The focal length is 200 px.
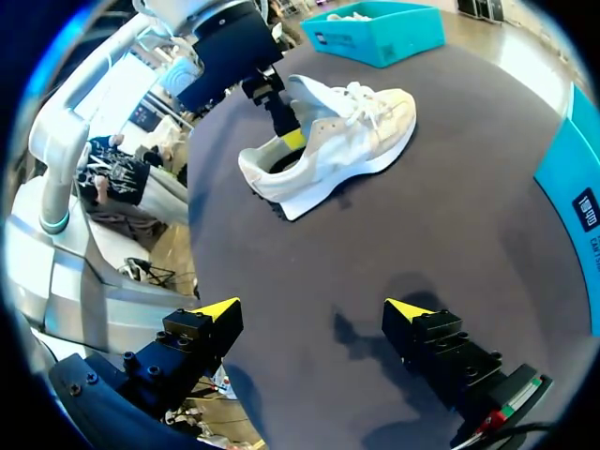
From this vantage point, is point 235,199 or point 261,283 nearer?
point 261,283

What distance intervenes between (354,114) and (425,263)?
197 mm

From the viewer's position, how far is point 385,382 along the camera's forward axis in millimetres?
181

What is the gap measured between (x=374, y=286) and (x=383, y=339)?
70 millimetres

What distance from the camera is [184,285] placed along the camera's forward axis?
64.23 inches

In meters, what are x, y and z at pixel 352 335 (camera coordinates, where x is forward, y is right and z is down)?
(0.221, 0.050, 0.133)

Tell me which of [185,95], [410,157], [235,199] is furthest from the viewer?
[235,199]

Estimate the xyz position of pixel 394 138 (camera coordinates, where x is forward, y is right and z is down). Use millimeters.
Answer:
(228, 109, -124)

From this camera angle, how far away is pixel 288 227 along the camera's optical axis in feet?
1.021

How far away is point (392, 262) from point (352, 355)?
0.426 feet

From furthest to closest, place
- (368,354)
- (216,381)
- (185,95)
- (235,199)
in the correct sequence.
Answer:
(216,381)
(235,199)
(368,354)
(185,95)

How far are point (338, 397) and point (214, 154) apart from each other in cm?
65.3

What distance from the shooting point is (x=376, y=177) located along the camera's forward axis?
0.271 meters

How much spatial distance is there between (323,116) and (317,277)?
9.23 inches

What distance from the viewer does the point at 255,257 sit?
0.323 meters

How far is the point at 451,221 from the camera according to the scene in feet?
0.682

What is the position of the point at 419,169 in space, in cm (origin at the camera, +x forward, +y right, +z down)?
(24.5, 15.3, -8.8)

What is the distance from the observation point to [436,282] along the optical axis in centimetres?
19.7

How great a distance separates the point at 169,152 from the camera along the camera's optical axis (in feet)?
10.055

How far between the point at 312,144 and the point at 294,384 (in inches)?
12.90

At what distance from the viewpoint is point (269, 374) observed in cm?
24.7

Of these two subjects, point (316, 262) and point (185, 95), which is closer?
point (185, 95)

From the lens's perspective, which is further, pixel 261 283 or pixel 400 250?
pixel 261 283
